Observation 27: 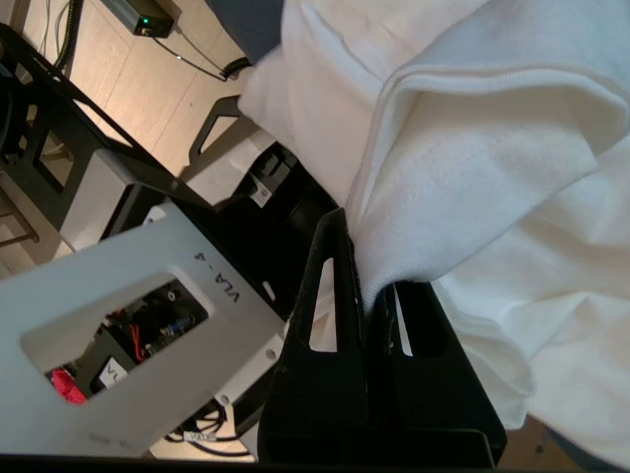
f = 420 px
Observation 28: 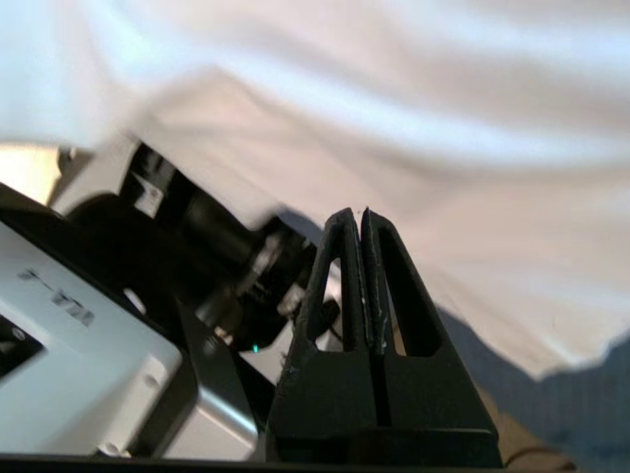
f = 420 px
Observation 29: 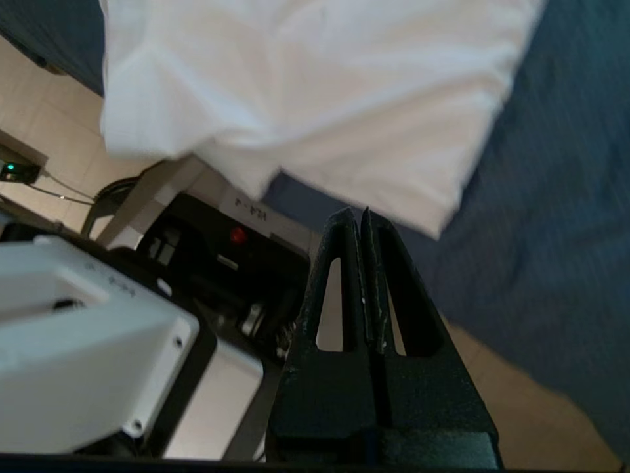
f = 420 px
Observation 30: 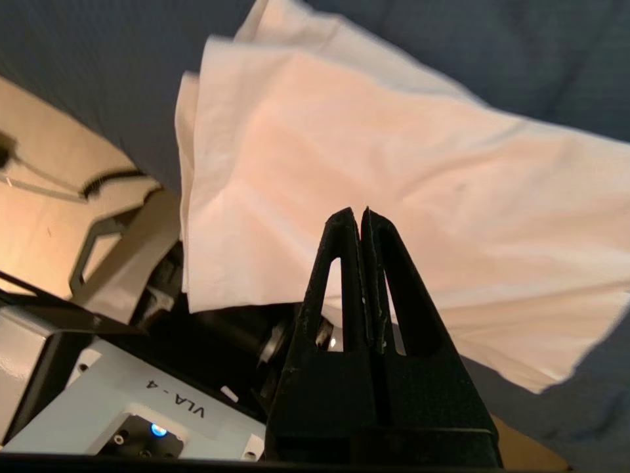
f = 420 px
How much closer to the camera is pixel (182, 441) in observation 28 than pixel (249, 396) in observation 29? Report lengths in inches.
2.9 inches

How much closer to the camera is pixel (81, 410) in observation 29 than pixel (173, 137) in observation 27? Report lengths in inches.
37.5 inches

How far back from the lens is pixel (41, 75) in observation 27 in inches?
19.2 inches

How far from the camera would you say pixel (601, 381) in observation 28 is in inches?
7.5 inches

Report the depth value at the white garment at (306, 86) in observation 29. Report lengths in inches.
13.5 inches

